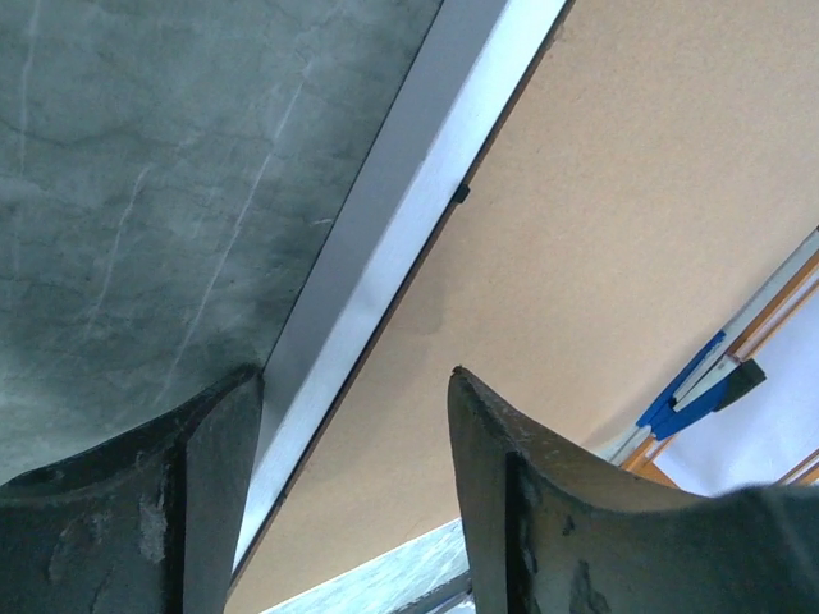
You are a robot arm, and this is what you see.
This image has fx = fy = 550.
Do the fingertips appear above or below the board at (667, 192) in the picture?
In the picture, the fingertips are below the board at (667, 192).
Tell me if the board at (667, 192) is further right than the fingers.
Yep
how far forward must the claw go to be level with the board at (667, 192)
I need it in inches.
3.8 inches from the fingertips.
